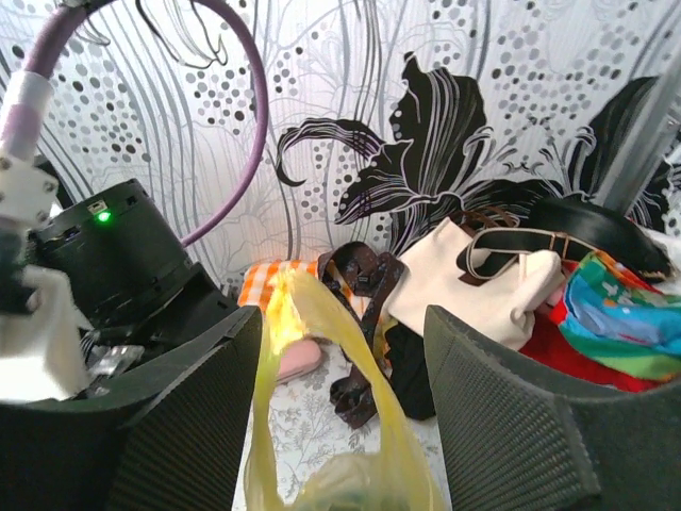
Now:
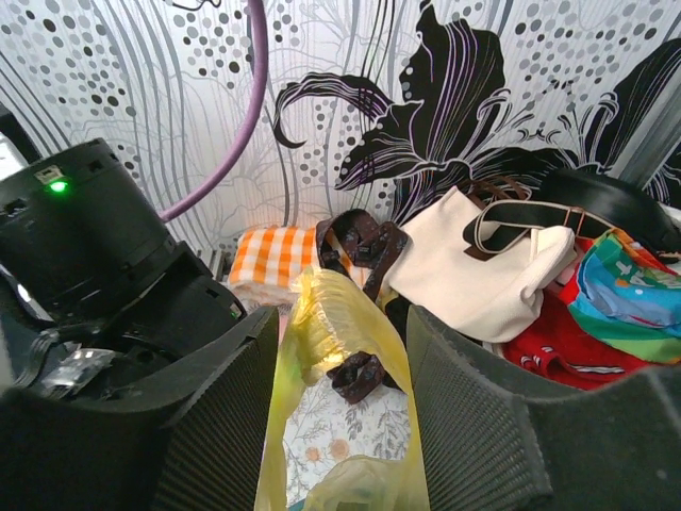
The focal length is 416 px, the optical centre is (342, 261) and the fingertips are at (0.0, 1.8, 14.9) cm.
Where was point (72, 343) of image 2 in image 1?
[110, 341]
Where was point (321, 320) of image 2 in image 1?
[289, 307]
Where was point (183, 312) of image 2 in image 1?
[198, 320]
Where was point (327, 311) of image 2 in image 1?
[294, 299]
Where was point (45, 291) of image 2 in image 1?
[90, 299]
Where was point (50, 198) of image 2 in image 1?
[97, 225]
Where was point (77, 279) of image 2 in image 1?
[114, 290]
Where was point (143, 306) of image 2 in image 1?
[165, 314]
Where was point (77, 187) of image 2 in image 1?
[117, 217]
